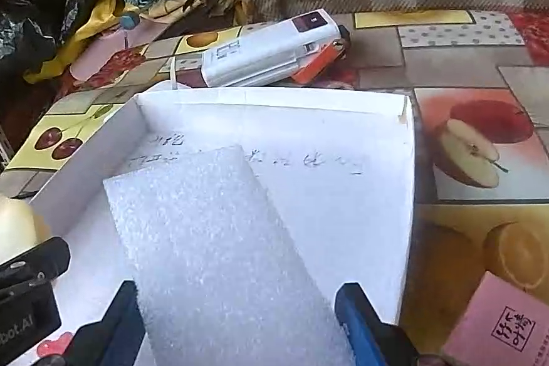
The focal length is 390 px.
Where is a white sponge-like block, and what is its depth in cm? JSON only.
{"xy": [245, 338], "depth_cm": 10.9}
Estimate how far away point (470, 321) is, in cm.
14.3
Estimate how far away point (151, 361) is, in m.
0.19
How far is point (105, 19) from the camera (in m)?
0.78
